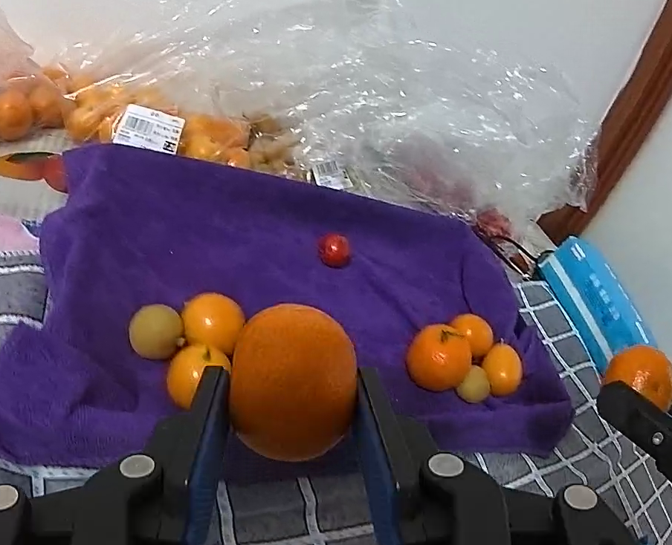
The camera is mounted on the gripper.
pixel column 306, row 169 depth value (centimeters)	38
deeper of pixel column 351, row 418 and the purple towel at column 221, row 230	purple towel at column 221, row 230
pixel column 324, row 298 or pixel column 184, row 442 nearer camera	pixel column 184, row 442
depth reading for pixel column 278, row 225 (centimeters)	35
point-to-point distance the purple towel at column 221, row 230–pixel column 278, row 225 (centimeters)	5
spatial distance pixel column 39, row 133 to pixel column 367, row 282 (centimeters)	30
